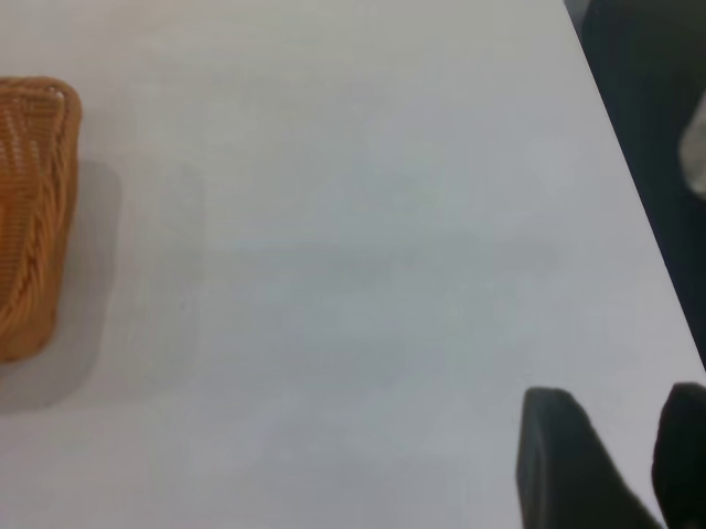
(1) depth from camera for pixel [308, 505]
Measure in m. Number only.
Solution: 0.402
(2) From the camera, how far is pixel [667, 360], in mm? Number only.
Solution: 464
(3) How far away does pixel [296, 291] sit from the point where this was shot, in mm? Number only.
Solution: 477
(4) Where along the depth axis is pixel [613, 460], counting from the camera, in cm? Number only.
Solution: 42.6
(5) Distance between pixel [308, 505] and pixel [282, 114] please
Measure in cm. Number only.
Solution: 31.9
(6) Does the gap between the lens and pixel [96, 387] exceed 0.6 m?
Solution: No
